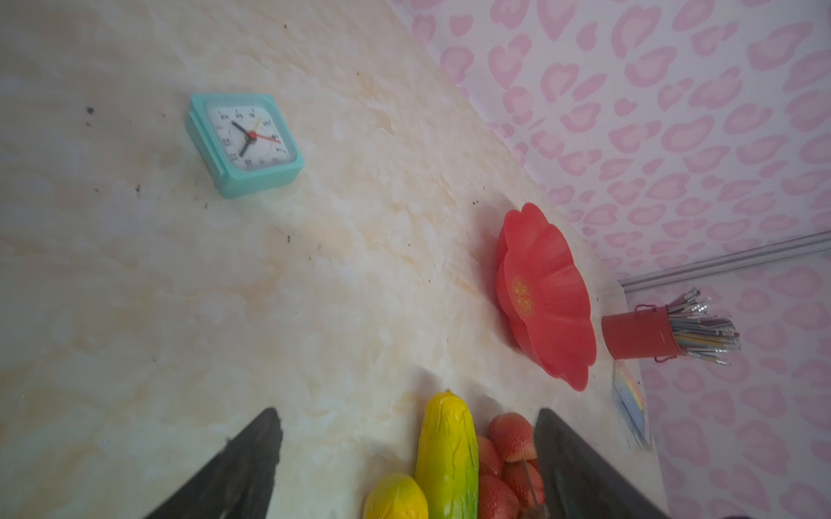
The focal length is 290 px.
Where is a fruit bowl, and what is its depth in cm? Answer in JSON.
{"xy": [541, 287], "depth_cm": 50.1}
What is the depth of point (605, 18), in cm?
44.3
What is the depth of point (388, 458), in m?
0.239
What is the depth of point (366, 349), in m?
0.255
